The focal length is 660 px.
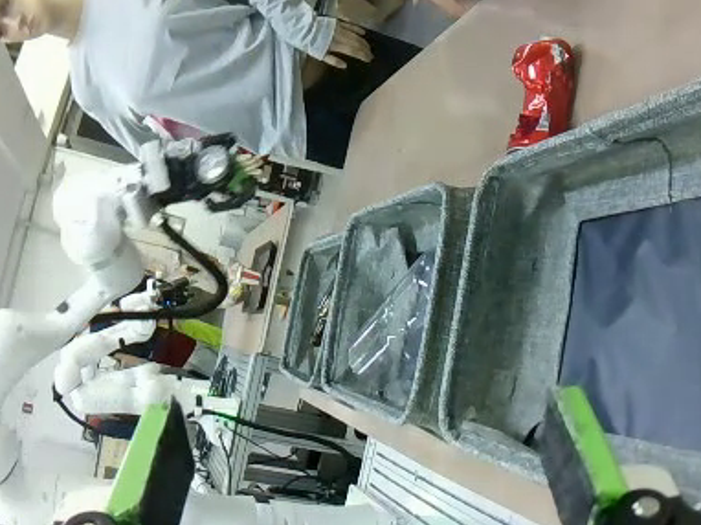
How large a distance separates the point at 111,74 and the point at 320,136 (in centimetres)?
45.6

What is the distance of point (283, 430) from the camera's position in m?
2.49

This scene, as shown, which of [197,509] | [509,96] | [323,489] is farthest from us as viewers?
[323,489]

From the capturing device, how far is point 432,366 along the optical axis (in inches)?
21.63

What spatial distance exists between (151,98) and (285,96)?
10.69 inches

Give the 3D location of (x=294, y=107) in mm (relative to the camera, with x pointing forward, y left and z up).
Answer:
(1296, 112, 310)

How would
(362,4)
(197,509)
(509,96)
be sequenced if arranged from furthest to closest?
(362,4), (197,509), (509,96)

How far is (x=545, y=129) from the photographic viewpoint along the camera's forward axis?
569mm

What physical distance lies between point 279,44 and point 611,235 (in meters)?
0.95

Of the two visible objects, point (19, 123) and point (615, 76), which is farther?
point (19, 123)

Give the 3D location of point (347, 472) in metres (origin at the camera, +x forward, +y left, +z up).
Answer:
(2.598, 0.011, -0.855)

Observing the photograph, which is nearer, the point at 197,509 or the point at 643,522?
the point at 643,522

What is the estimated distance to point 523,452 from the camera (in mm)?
417

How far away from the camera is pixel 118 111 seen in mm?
1314

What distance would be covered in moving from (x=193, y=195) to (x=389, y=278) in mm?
393

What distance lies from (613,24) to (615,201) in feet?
0.60

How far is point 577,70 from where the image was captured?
58.2 cm

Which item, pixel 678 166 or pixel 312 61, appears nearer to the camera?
pixel 678 166

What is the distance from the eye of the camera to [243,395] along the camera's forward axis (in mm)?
2407

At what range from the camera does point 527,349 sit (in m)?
0.52

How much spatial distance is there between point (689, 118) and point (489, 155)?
382 mm

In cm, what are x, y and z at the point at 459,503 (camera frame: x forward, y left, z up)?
(86.4, -15.0, -33.4)

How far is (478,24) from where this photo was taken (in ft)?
2.73
